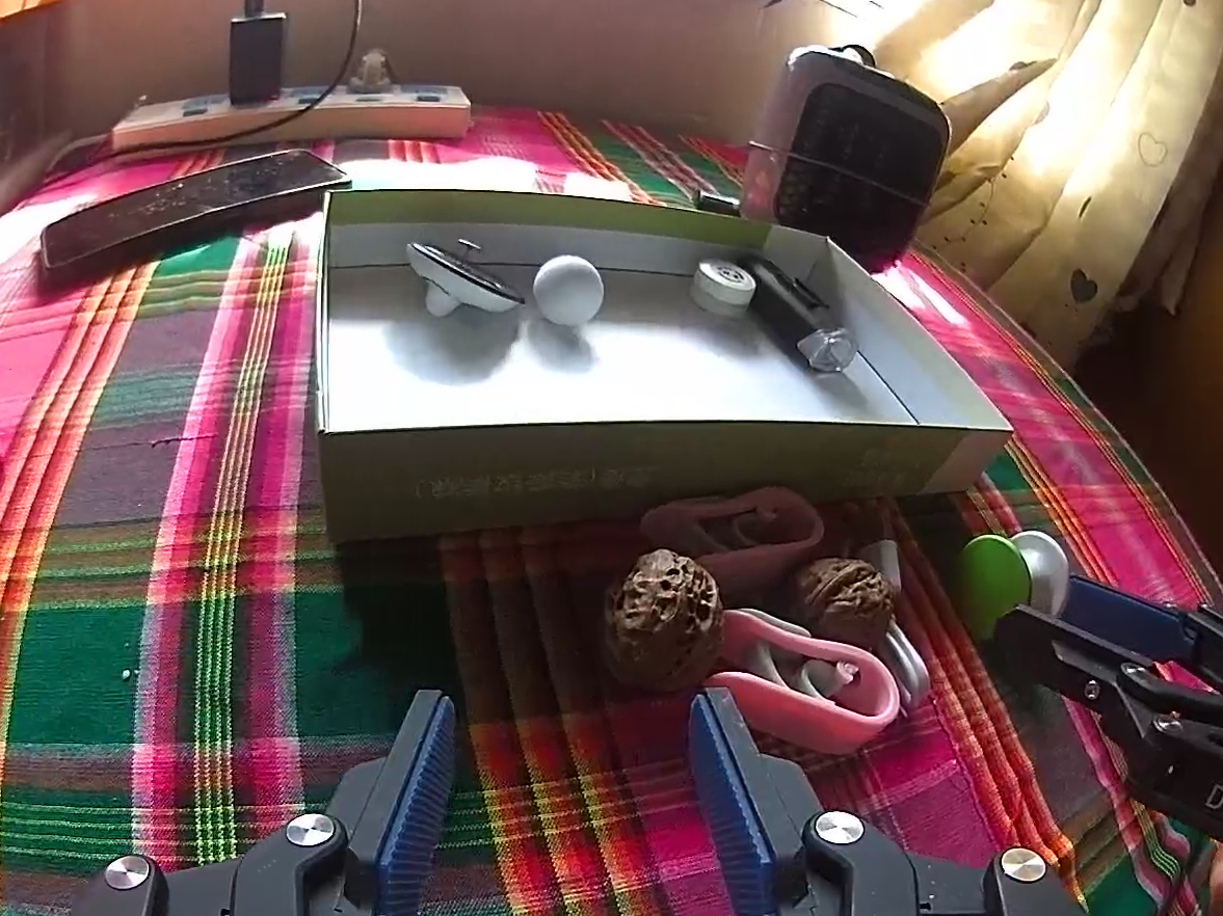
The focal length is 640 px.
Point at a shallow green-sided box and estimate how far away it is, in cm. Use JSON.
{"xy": [632, 475], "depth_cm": 15.9}
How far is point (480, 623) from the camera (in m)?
0.148
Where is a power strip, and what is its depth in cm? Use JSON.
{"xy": [406, 116], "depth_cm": 35.3}
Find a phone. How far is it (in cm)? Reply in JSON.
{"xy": [197, 201], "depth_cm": 23.9}
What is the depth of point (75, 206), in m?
0.249
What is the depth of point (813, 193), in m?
0.311
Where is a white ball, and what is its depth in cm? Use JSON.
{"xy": [568, 288], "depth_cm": 21.8}
